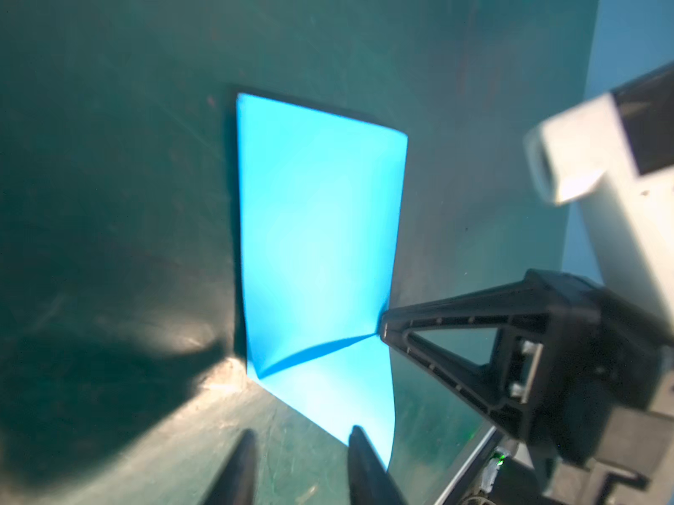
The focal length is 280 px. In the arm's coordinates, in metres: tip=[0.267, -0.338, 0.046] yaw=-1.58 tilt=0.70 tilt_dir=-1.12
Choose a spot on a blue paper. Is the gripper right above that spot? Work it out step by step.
Blue paper: pixel (322, 165)
Spot straight below the gripper: (249, 377)
Offset right in the image ≈ 0.037 m
Offset up in the image ≈ 0.084 m
Image right, in the arm's axes = (cos(yaw), sin(yaw)) = (cos(-1.58), sin(-1.58)) = (-0.009, -1.000)
Image up, in the arm's axes = (-sin(yaw), cos(yaw)) = (1.000, -0.009)
Move = offset right × image right + offset up × image up = 0.037 × (-0.009, -1.000) + 0.084 × (1.000, -0.009) = (0.084, -0.038) m
Target = tip + move = (0.267, -0.338) + (0.084, -0.038) = (0.351, -0.376) m
Length of the move = √(0.084² + (-0.038)²) = 0.092 m
Lined up (within 0.02 m)? 0.092 ≥ 0.02, so no
